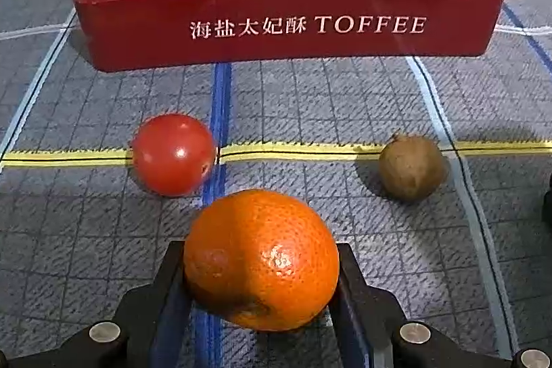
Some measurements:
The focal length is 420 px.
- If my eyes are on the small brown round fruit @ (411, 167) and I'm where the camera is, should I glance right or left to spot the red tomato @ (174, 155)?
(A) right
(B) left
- (B) left
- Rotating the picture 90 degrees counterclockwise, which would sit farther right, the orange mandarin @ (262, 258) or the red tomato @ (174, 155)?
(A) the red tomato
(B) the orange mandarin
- (B) the orange mandarin
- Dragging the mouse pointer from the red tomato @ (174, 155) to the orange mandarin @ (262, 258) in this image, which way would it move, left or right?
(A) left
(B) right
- (B) right
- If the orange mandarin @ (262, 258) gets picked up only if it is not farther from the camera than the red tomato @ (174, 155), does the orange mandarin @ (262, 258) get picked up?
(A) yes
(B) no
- (A) yes
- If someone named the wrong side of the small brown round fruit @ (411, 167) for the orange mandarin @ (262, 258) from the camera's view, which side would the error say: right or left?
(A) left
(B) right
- (B) right
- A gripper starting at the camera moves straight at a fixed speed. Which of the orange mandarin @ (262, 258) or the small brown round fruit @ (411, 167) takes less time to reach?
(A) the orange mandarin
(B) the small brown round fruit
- (A) the orange mandarin
